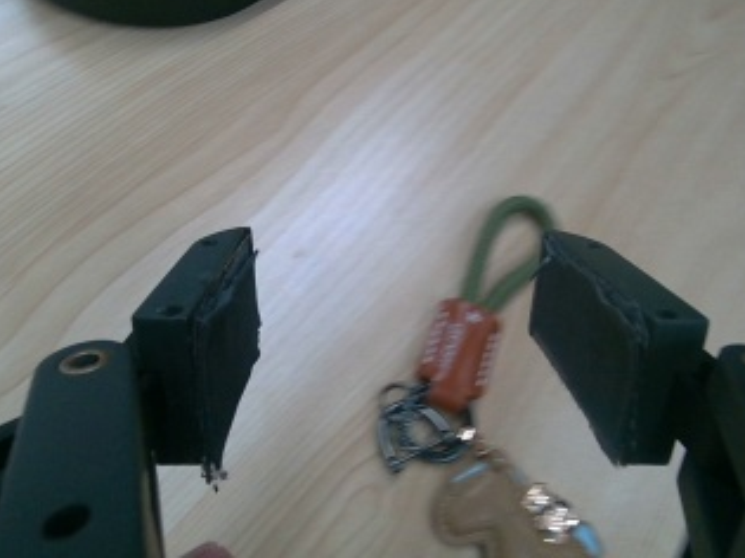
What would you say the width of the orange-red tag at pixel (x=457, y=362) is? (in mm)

25 mm

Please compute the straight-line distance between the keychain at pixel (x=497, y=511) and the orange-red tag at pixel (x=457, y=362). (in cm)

5.2 cm

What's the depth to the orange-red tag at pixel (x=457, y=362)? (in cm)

18.9 cm

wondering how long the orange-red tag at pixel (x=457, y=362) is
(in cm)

4.1 cm

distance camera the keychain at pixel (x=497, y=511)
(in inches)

6.8 in

